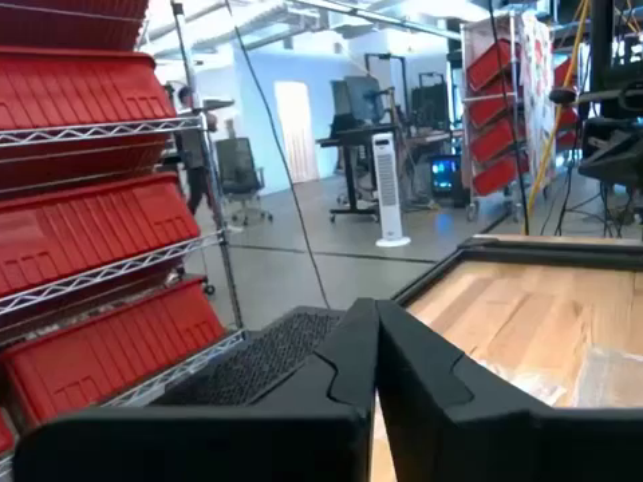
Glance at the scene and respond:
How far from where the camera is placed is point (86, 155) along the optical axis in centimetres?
112.8

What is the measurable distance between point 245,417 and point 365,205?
4500 mm

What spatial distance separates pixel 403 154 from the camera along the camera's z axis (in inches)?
174.98

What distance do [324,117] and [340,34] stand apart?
0.95m

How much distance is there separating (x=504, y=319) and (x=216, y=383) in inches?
19.95

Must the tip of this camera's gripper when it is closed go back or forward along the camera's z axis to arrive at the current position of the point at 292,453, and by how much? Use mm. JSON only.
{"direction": "back", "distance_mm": 73}

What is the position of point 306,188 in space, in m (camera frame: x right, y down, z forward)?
(-0.175, -0.618, 5.104)

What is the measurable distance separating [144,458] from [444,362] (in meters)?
0.05

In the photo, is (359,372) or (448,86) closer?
(359,372)

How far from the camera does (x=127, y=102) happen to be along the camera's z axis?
1142 millimetres

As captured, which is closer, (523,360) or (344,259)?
(523,360)

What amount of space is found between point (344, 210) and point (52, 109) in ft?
10.71

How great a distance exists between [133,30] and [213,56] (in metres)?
3.54

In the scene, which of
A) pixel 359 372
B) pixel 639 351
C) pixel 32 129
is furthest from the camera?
pixel 32 129

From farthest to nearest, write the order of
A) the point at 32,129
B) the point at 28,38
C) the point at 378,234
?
1. the point at 378,234
2. the point at 28,38
3. the point at 32,129

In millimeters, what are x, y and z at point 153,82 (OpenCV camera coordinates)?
(-462, -437, 1213)

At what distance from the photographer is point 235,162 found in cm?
411.3

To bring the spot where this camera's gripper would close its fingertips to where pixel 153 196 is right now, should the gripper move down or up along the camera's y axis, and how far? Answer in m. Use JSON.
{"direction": "up", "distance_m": 0.146}

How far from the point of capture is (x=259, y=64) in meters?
4.70

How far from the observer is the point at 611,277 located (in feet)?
1.85

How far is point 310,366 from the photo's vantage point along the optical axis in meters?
0.07

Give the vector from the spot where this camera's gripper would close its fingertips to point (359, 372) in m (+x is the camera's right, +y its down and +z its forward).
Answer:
(-0.009, 0.000, -0.042)

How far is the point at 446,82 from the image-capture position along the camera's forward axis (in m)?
4.65

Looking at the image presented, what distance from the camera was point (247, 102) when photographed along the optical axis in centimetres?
460.6

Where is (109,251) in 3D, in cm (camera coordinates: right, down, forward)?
(-53.1, 2.5, 110.6)

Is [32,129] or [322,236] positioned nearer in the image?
[32,129]

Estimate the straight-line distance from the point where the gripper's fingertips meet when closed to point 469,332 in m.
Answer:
0.43
